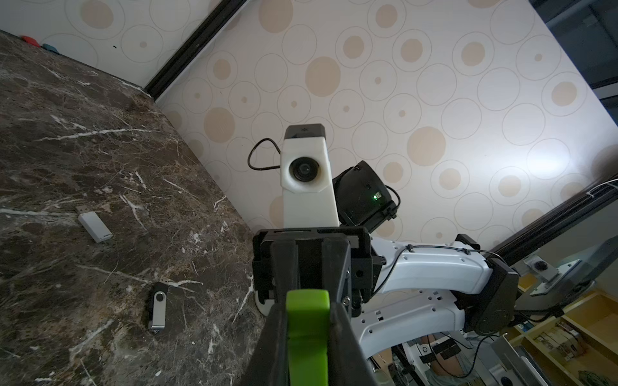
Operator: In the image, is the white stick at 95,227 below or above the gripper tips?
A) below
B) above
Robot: B) above
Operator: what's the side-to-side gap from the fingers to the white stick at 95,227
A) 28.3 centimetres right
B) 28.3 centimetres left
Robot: B) 28.3 centimetres left
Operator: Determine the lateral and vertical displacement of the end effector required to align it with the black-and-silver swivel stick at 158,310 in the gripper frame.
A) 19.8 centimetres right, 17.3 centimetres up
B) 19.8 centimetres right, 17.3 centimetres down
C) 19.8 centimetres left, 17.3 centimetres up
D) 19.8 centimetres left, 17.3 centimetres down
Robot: D) 19.8 centimetres left, 17.3 centimetres down
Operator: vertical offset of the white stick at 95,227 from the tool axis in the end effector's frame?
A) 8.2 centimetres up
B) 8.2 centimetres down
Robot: B) 8.2 centimetres down
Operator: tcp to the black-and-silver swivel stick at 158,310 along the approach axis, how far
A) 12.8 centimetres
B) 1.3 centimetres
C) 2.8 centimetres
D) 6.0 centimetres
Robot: A) 12.8 centimetres
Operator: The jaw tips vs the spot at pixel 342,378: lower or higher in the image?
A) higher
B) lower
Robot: A) higher
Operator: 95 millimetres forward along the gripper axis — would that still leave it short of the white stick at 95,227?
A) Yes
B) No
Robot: A) Yes
